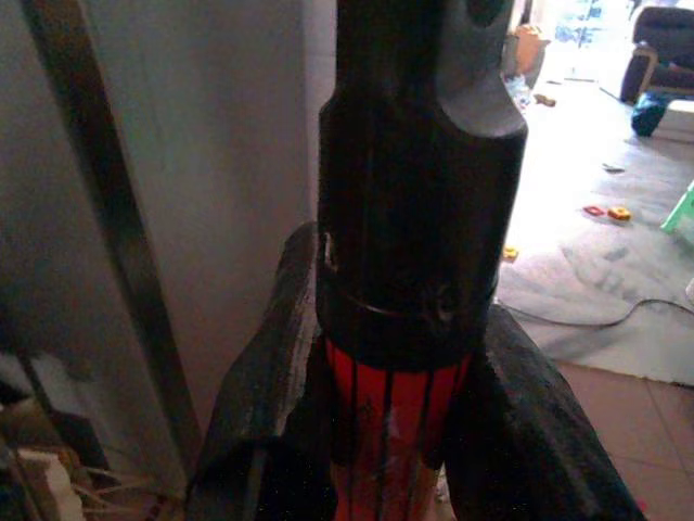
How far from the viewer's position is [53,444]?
0.72 metres

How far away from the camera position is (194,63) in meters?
0.52

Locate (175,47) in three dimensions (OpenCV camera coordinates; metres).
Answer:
(-0.191, -0.231, 0.482)

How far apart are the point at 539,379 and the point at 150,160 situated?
0.48 metres

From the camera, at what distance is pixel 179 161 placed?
51.9cm

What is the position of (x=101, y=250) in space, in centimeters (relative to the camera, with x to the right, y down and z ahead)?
(-26.6, -0.9, 47.1)

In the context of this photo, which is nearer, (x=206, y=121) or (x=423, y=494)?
(x=423, y=494)

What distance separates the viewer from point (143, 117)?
1.470ft

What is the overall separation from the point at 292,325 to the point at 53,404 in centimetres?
80.6

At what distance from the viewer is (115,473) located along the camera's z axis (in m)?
0.77

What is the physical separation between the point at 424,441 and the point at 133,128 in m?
0.46

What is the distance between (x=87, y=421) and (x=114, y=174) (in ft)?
1.54

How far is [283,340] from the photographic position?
0.07 m

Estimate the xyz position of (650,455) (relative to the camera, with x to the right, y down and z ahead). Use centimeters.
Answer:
(64.7, 42.3, 94.9)

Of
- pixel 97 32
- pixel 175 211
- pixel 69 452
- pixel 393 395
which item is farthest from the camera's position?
pixel 69 452

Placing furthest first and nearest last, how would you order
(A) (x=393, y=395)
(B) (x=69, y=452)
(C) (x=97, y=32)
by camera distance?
(B) (x=69, y=452) → (C) (x=97, y=32) → (A) (x=393, y=395)

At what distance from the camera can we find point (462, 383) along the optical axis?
67mm

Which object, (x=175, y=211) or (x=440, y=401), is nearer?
(x=440, y=401)

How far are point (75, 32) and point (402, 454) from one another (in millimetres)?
430

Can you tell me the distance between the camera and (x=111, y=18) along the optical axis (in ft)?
1.27

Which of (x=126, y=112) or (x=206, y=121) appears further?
(x=206, y=121)

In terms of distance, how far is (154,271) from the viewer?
508 millimetres

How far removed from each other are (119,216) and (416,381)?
467mm
